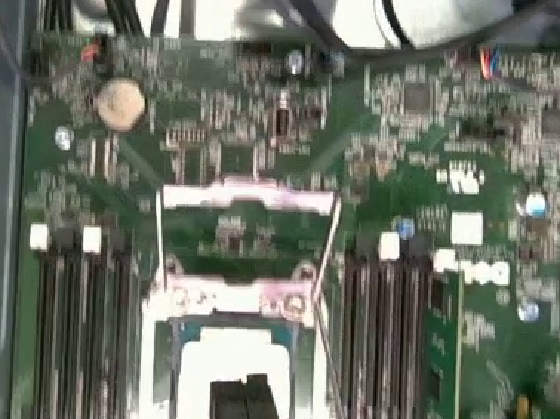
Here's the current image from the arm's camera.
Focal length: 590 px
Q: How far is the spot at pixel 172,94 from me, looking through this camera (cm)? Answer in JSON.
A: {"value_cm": 23.9}
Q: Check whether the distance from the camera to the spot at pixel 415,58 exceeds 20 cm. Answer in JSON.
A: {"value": true}
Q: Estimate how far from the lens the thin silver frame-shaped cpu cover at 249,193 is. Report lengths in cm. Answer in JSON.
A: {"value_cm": 23.9}
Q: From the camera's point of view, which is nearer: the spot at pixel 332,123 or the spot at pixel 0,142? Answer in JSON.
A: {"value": "spot at pixel 0,142"}
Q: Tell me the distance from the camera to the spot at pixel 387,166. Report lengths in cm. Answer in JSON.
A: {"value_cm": 25.0}
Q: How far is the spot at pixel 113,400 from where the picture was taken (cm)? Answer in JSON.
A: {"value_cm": 23.8}
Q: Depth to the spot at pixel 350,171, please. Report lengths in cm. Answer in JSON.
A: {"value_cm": 24.8}
